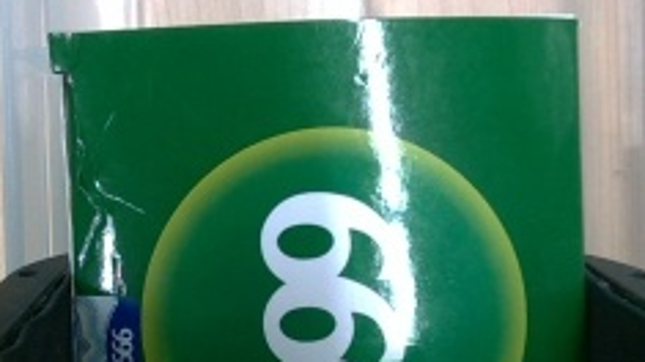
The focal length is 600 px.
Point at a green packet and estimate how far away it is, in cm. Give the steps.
Location: (327, 163)
Endpoints: (97, 305), (580, 294)
Span in the image = √((580 - 97)² + (305 - 294)²) = 483 px
True span ≈ 6.6 cm
Depth = focal length · true span / span in the image = 600 · 6.6 / 483 = 8.2 cm
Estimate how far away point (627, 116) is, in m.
0.204
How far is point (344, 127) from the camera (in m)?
0.078
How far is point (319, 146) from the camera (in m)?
0.078
